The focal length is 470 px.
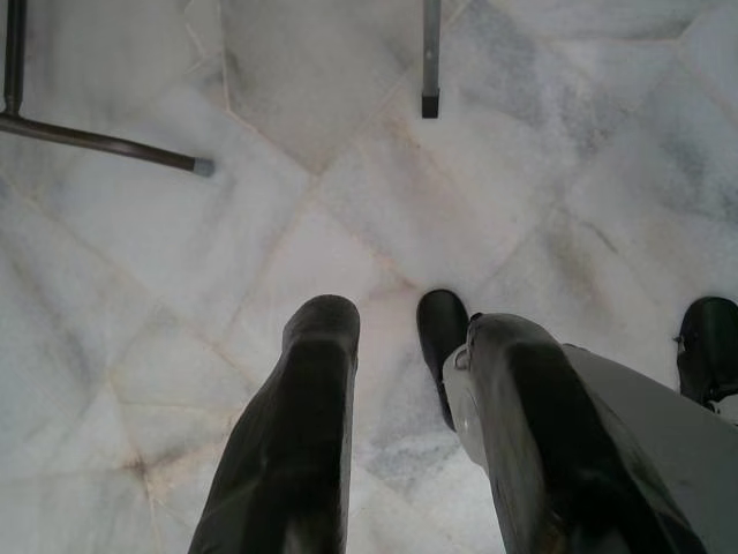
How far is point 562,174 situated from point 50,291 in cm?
77.7

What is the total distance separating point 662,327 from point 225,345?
1.991 ft

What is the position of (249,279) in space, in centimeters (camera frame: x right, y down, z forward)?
(-17.7, 0.0, 68.3)

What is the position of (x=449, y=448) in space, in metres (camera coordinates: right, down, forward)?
(0.107, 0.232, 0.651)

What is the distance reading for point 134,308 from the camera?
0.708 meters

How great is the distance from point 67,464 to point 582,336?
0.792 m

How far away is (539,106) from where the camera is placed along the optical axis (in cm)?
63.3

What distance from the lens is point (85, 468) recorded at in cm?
72.5

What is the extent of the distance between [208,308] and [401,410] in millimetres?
317

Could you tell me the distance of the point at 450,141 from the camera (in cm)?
64.6

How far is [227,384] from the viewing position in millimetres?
692

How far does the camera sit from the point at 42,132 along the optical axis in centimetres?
57.7

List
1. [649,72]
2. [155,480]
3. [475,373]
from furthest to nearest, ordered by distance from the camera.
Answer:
[155,480] > [649,72] > [475,373]

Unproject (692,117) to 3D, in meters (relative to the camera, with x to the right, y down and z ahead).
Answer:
(0.423, -0.216, 0.614)

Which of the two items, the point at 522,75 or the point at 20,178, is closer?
the point at 522,75

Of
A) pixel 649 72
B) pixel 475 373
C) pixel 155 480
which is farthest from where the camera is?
pixel 155 480

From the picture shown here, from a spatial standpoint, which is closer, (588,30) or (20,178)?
(588,30)

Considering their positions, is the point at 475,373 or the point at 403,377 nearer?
the point at 475,373

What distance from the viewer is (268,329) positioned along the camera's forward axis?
682 millimetres

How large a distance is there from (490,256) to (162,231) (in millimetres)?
480

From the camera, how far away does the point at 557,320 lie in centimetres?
63.6

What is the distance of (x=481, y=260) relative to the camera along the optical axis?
0.644 meters

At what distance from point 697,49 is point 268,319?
0.686 metres
